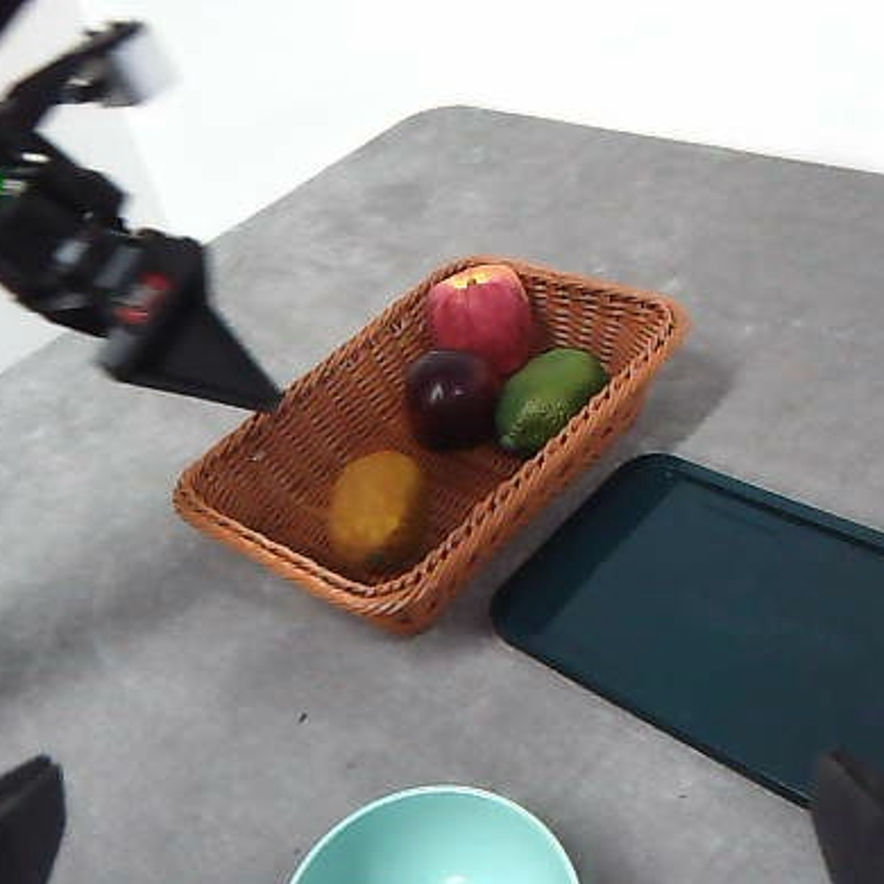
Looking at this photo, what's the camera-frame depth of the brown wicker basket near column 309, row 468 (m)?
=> Around 0.651 m.
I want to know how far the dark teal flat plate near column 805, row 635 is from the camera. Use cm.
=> Depth: 50.7 cm.
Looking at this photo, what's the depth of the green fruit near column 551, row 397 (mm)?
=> The depth is 592 mm.
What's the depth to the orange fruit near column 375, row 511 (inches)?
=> Somewhere near 21.7 in.
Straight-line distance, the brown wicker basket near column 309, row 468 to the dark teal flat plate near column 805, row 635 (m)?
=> approx 0.315 m
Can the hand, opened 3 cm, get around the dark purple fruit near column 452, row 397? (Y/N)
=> N
